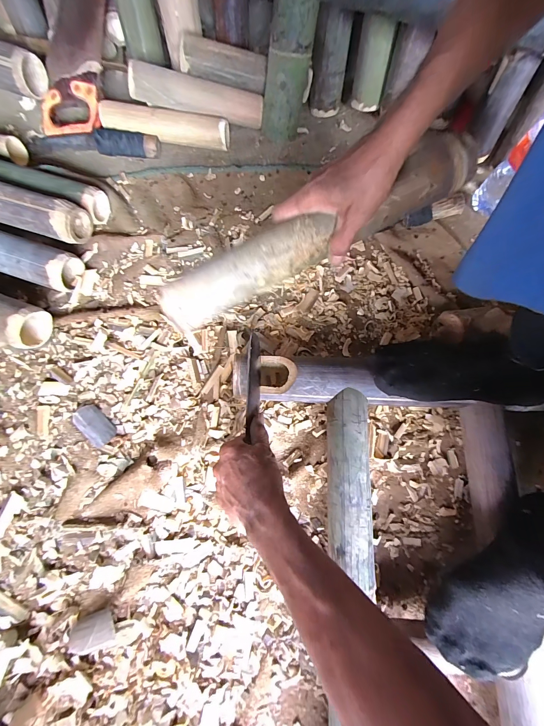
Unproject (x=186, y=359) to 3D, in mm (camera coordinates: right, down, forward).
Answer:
(-144, -5, 501)

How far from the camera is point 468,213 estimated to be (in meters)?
0.609

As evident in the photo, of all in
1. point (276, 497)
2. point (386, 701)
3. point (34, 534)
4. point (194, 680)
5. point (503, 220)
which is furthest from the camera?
point (34, 534)

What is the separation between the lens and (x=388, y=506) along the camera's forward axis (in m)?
0.467

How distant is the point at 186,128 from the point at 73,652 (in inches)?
35.18

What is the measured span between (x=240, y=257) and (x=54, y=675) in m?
0.600

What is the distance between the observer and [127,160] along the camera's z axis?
0.623 m

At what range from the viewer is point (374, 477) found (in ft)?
1.559

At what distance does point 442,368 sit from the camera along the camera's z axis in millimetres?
408

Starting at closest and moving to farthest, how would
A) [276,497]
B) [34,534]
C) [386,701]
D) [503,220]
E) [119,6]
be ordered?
[386,701]
[503,220]
[276,497]
[34,534]
[119,6]

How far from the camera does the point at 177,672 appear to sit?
399mm

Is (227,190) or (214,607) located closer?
(214,607)

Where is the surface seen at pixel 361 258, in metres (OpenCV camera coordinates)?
(0.175, -0.204, 0.578)

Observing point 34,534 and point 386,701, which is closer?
point 386,701

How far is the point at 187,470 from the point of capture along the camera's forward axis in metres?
0.471

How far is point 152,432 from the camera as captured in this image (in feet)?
1.589

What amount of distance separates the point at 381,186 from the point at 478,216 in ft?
1.483

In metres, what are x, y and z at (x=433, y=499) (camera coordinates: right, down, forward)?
(0.255, 0.215, 0.466)

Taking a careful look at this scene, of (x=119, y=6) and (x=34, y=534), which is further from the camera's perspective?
(x=119, y=6)

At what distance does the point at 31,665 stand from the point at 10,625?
59 mm

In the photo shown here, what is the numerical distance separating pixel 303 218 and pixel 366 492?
0.369 metres

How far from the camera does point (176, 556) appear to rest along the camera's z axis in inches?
17.34

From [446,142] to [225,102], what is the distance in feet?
1.520
